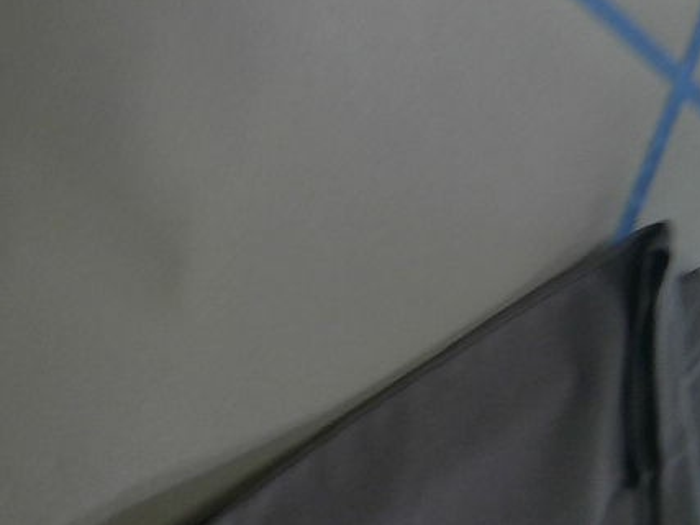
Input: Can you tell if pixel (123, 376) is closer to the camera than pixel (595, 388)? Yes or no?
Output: yes
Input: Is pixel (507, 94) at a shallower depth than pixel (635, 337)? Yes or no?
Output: yes
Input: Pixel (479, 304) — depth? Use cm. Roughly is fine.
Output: 28 centimeters
